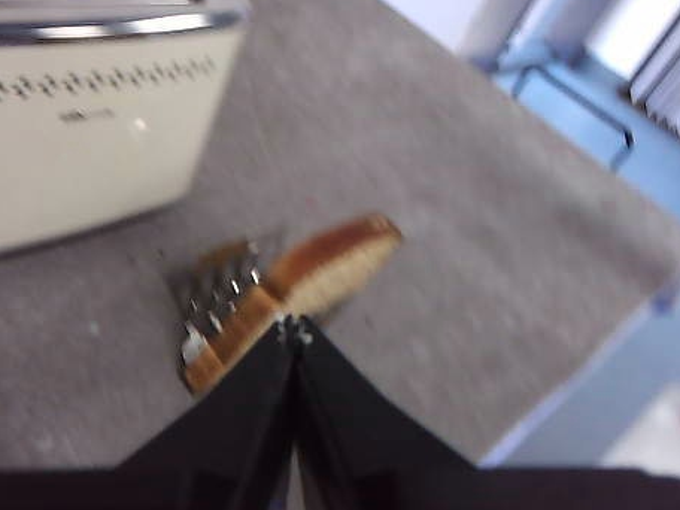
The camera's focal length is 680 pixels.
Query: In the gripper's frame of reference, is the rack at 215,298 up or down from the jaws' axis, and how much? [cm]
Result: 16.2 centimeters down
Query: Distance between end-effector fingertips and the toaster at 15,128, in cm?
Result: ~28.2 centimeters
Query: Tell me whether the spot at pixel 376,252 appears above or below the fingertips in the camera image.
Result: above
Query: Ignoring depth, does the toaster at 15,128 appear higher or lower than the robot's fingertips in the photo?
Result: higher
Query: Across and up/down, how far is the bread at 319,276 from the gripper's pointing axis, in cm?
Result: 1.4 centimeters to the right and 8.8 centimeters down
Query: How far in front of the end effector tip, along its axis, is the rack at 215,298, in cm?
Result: ~31.3 centimeters
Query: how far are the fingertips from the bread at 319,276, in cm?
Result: ~22.0 centimeters
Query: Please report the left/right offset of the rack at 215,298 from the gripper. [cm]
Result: 5.5 centimeters to the left
